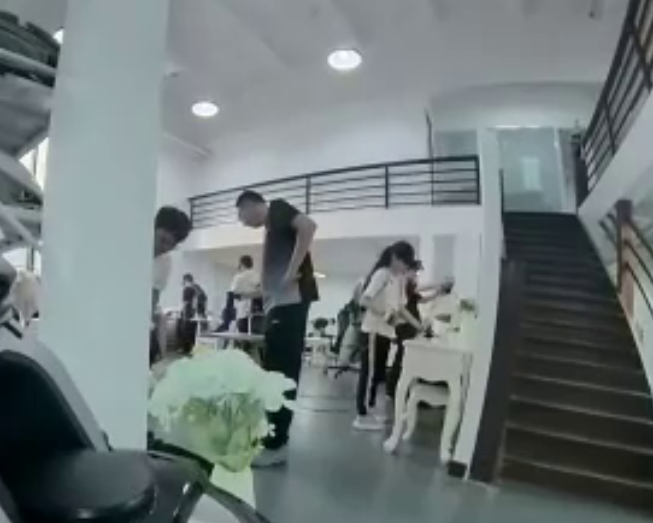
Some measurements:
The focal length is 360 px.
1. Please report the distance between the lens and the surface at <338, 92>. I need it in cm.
726.9cm.
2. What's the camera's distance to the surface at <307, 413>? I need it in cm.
321.1cm.
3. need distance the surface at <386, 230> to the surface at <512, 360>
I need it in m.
4.640m.
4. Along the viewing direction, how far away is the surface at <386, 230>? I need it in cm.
667.0cm.
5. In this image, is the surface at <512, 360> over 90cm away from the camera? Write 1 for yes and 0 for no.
1
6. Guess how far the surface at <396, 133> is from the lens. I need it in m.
7.117m.
